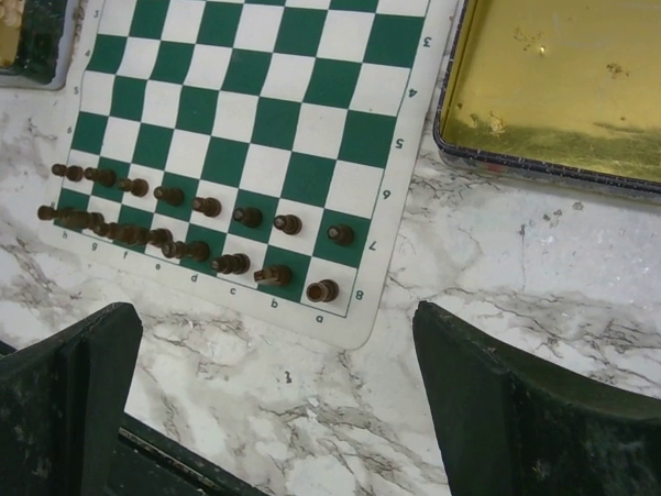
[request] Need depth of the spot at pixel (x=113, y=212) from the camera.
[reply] ~41.4 centimeters
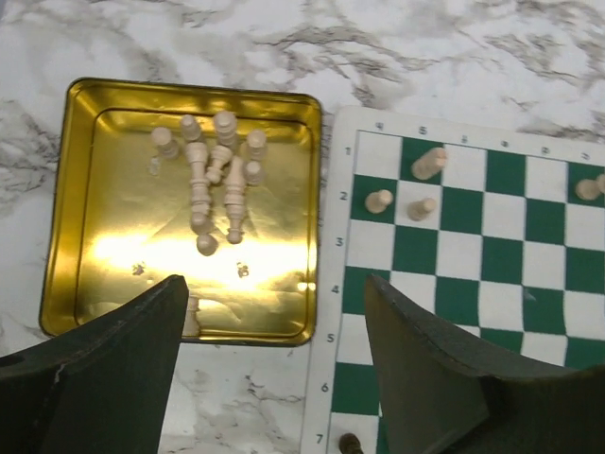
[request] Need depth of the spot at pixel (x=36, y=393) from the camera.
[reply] ~5.7 centimeters
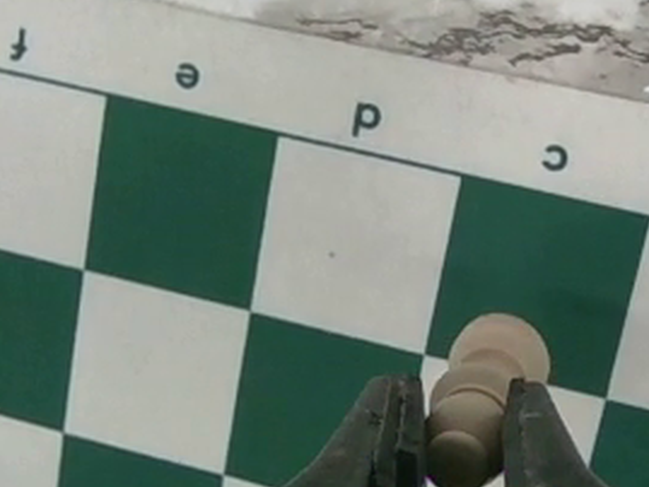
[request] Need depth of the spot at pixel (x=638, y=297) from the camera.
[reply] ~19.5 centimeters
